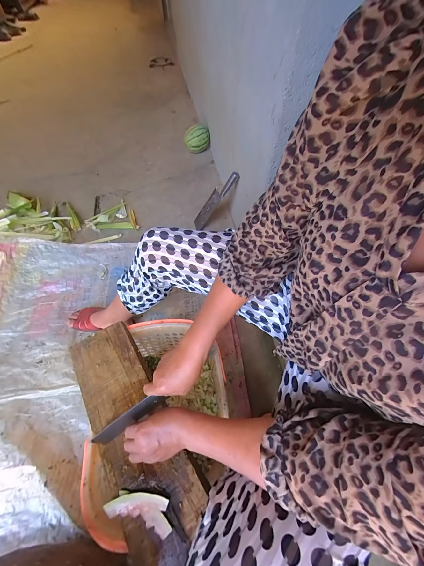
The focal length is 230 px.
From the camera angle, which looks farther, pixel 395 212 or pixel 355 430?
pixel 355 430

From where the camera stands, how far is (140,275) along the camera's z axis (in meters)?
0.537

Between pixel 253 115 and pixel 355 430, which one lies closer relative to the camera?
pixel 355 430

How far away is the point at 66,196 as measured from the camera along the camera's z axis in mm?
1255

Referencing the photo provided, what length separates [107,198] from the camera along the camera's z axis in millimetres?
1244

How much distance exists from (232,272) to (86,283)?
2.535 ft

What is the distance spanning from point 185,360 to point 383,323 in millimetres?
293

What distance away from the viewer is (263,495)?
0.925ft

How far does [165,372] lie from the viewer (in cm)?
40.0

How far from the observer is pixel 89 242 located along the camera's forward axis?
3.445ft

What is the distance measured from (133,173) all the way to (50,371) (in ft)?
3.664

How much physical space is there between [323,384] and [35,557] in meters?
0.500

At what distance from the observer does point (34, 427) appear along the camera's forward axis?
2.198 feet

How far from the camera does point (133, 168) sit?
1.371m

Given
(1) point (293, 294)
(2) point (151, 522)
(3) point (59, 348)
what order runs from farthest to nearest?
(3) point (59, 348), (2) point (151, 522), (1) point (293, 294)

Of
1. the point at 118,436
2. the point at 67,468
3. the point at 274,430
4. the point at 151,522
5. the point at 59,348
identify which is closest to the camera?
the point at 274,430

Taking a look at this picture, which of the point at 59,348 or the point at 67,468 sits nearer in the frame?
the point at 67,468

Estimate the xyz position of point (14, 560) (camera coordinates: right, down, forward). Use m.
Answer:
(-0.290, 0.407, 0.336)

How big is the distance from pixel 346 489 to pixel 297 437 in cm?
6.5

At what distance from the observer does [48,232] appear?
1.035 metres

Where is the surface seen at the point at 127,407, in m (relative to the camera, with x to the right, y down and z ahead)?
(-0.176, 0.260, 0.480)

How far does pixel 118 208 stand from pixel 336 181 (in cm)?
113.8

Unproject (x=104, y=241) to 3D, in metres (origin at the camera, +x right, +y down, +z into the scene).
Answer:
(-0.497, -0.191, 1.058)
